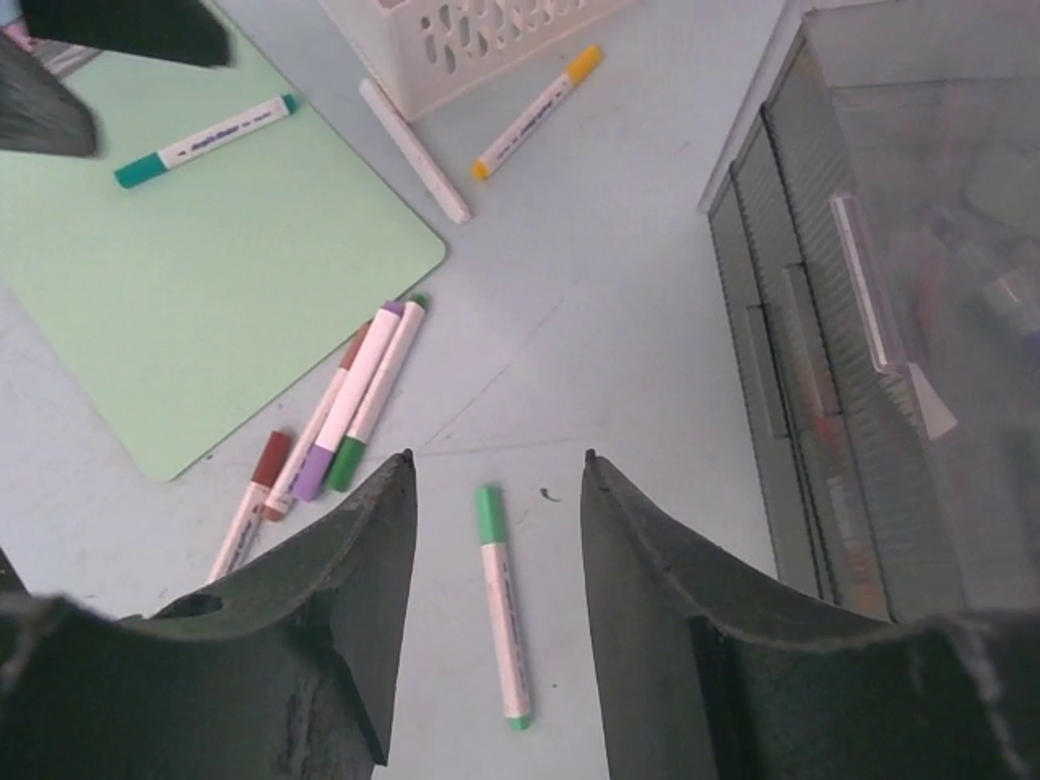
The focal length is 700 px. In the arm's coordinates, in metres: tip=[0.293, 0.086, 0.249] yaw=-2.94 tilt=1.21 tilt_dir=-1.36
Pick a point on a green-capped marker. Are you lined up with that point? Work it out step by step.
Green-capped marker: pixel (395, 353)
Where the gripper would land if lowered straight down: (510, 560)
Offset right in the image ~ -0.065 m
Offset up in the image ~ 0.114 m
Image right, in the arm's axes = (cos(yaw), sin(yaw)) = (cos(-2.94), sin(-2.94)) = (-0.980, -0.200)
Image up, in the arm's axes = (-sin(yaw), cos(yaw)) = (0.200, -0.980)
Move = offset right * image right + offset up * image up = -0.065 * (-0.980, -0.200) + 0.114 * (0.200, -0.980) = (0.087, -0.099) m
Goal = tip + move = (0.293, 0.086) + (0.087, -0.099) = (0.380, -0.013) m
Distance to move = sqrt(0.087**2 + (-0.099)**2) = 0.132 m
Lined up (within 0.02 m)? 0.132 >= 0.02, so no
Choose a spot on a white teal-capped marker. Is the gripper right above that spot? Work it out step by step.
White teal-capped marker: pixel (186, 150)
Where the gripper would land if lowered straight down: (510, 560)
Offset right in the image ~ -0.207 m
Offset up in the image ~ 0.254 m
Image right, in the arm's axes = (cos(yaw), sin(yaw)) = (cos(-2.94), sin(-2.94)) = (-0.980, -0.200)
Image up, in the arm's axes = (-sin(yaw), cos(yaw)) = (0.200, -0.980)
Move = offset right * image right + offset up * image up = -0.207 * (-0.980, -0.200) + 0.254 * (0.200, -0.980) = (0.254, -0.208) m
Goal = tip + move = (0.293, 0.086) + (0.254, -0.208) = (0.547, -0.122) m
Distance to move = sqrt(0.254**2 + (-0.208)**2) = 0.328 m
Lined up (within 0.02 m)? 0.328 >= 0.02, so no
